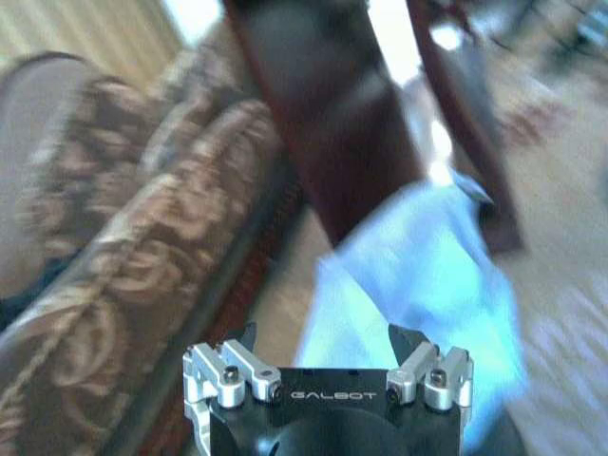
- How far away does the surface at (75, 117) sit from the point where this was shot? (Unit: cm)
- Looks like 130.8cm.
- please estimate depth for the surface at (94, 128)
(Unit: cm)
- I'd estimate 133.7cm.
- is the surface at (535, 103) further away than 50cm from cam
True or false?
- true
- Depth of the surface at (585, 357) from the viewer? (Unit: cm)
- Estimated at 48.3cm.
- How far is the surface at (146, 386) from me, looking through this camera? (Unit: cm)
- Looks like 69.1cm.
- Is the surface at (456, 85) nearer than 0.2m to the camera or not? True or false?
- false
